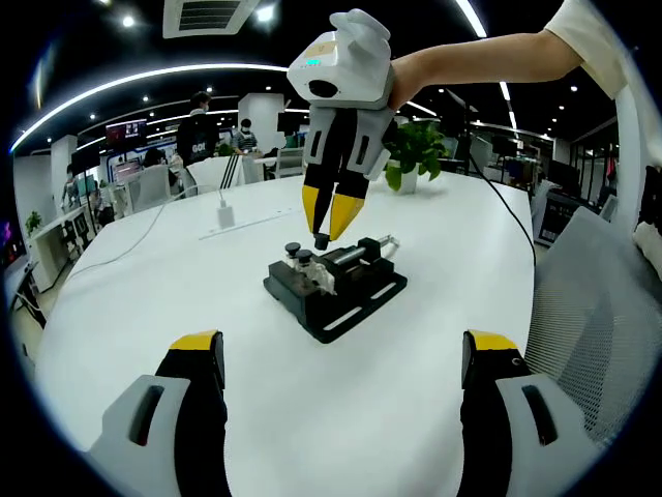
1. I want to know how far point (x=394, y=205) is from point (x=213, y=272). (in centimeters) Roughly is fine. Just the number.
56
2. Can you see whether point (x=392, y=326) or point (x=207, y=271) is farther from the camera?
point (x=207, y=271)
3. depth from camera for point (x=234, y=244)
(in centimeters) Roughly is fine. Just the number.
42
